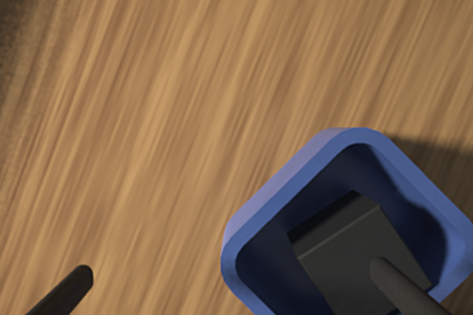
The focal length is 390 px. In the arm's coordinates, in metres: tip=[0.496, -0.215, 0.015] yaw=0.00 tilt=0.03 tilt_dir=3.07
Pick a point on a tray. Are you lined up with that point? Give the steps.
Tray: at (285, 280)
Going straight down, the gripper lands at: (233, 247)
Gap right in the picture ≈ 0.028 m
Gap up in the picture ≈ -0.032 m
Picture right, in the arm's axes = (cos(yaw), sin(yaw)) = (cos(0.00), sin(0.00)) = (1.000, 0.000)
Picture up, in the arm's axes = (-sin(yaw), cos(yaw)) = (0.000, 1.000)
Move = gap right × picture right + gap up × picture up = 0.028 × (1.000, 0.000) + (-0.032) × (0.000, 1.000) = (0.028, -0.032) m
New position = tip + move = (0.496, -0.215) + (0.028, -0.032) = (0.524, -0.247) m
Distance to move = √(0.028² + (-0.032)²) = 0.043 m
Lined up (within 0.02 m)? 0.043 ≥ 0.02, so no
